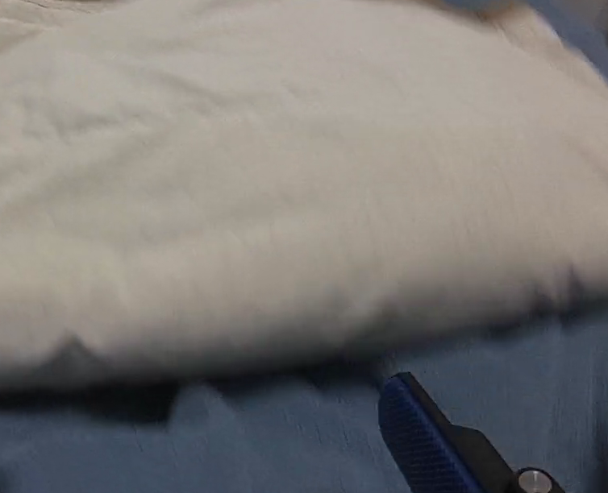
Query: Please identify which of the spot at (x=18, y=147) and the spot at (x=132, y=46) is nearest the camera. Format: JSON
Result: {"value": "spot at (x=18, y=147)"}
Query: Find which of the spot at (x=604, y=193) and the spot at (x=417, y=345) lies farther from the camera. Format: JSON
Result: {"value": "spot at (x=604, y=193)"}
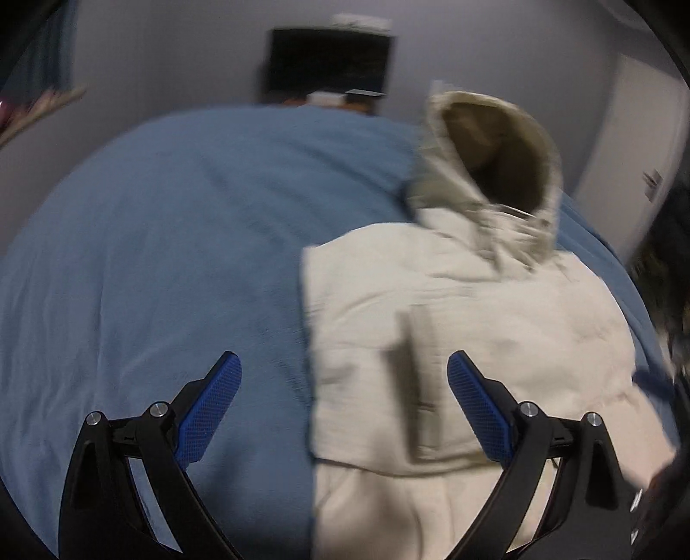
Query: Please identify which of the spot at (x=297, y=316) and the spot at (x=388, y=429) is nearest the camera. Format: JSON
Result: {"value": "spot at (x=388, y=429)"}
Query: Find which of the spot at (x=486, y=92) and the spot at (x=334, y=125) lies farther from the camera. Format: JSON
Result: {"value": "spot at (x=486, y=92)"}
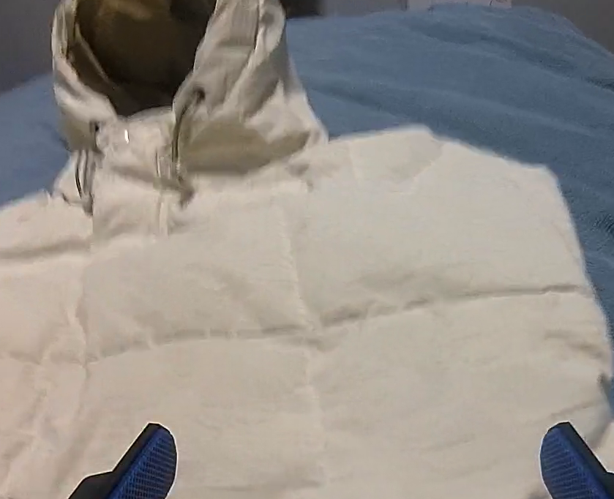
Query: Please identify which of the spot at (x=50, y=106) and the spot at (x=6, y=175) is nearest the camera. Format: JSON
Result: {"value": "spot at (x=6, y=175)"}
Query: Find which of the spot at (x=520, y=191) and the spot at (x=225, y=89) lies farther from the camera. Format: JSON
Result: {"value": "spot at (x=225, y=89)"}
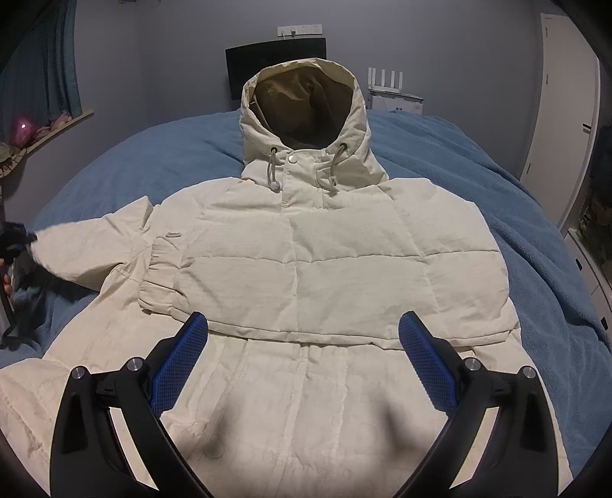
Query: Please identify which of the spot at (x=339, y=231) and the spot at (x=401, y=291) is nearest the camera. Format: JSON
Result: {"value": "spot at (x=401, y=291)"}
Query: Find which of the spot at (x=474, y=323) and the spot at (x=174, y=307) lies farther from the camera. Format: JSON
Result: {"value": "spot at (x=174, y=307)"}
